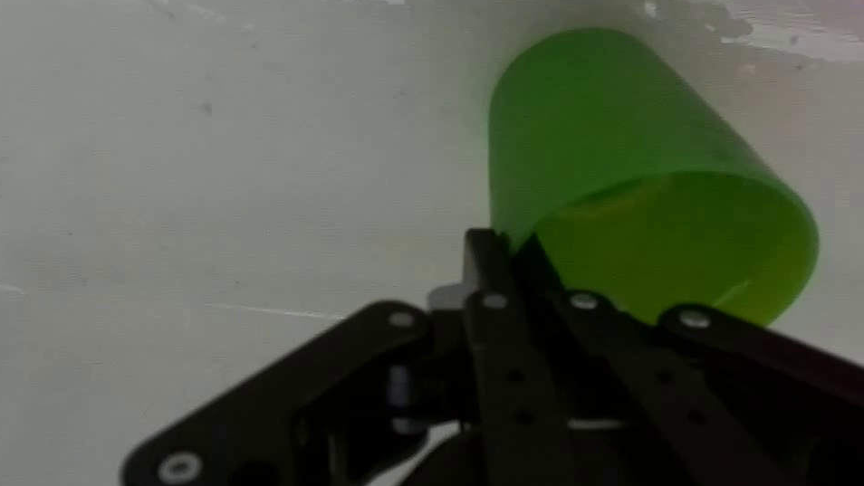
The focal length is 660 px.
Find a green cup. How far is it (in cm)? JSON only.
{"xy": [597, 119], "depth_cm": 16.3}
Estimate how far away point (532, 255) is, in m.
0.15
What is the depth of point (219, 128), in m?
0.23
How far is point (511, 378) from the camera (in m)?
0.10
